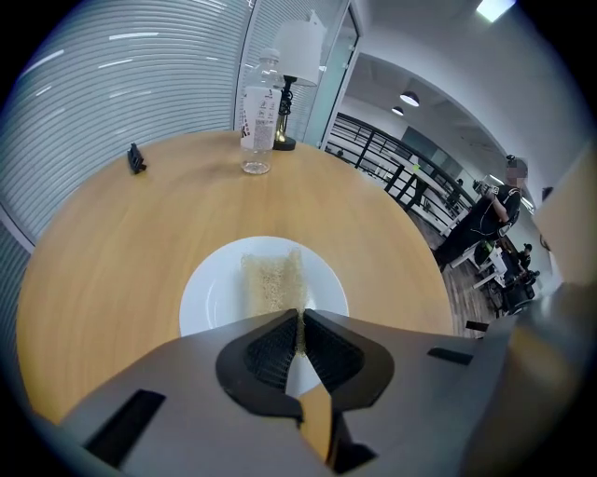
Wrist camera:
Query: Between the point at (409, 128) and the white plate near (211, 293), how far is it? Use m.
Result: 5.300 meters.
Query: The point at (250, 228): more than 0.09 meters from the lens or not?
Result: Yep.
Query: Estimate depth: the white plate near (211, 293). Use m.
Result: 0.116 meters.
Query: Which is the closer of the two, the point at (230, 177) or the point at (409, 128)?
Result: The point at (230, 177).
